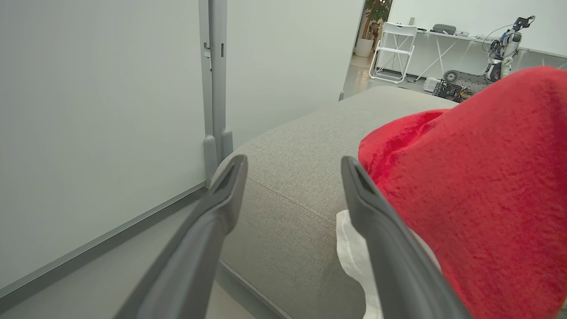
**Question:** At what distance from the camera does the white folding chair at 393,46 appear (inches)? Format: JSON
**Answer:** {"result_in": 134.9}

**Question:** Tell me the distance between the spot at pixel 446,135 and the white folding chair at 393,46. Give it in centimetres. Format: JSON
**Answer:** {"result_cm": 398.2}

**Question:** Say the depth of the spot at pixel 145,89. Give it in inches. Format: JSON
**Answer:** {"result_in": 20.1}

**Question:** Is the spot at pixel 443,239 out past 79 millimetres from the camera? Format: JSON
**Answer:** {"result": true}

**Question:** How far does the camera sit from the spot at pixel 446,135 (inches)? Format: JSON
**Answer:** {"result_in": 7.0}

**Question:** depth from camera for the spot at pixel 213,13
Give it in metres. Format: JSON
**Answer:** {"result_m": 0.576}

